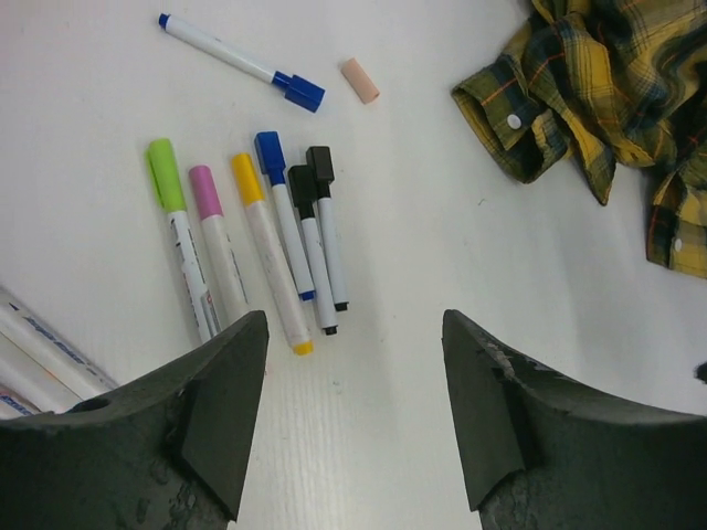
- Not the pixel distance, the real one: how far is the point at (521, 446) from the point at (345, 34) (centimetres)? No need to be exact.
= 31
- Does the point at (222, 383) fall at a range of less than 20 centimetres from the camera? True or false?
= true
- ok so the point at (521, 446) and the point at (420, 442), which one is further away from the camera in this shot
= point at (420, 442)
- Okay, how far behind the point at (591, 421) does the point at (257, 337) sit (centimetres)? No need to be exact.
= 8
